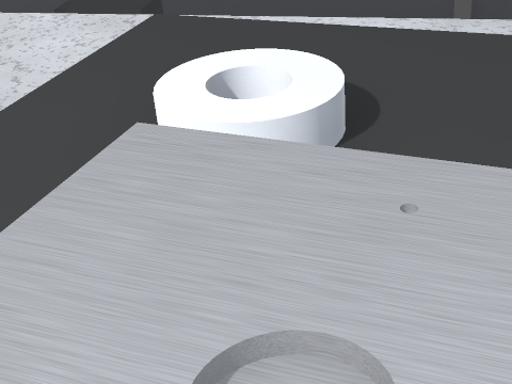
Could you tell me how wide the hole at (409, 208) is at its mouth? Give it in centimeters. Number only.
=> 0.5
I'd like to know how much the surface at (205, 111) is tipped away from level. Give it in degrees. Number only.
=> 0
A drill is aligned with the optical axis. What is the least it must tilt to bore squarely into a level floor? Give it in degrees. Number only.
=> 60
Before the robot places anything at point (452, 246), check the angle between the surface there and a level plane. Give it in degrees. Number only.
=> 0
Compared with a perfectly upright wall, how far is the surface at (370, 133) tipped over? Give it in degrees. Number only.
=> 90
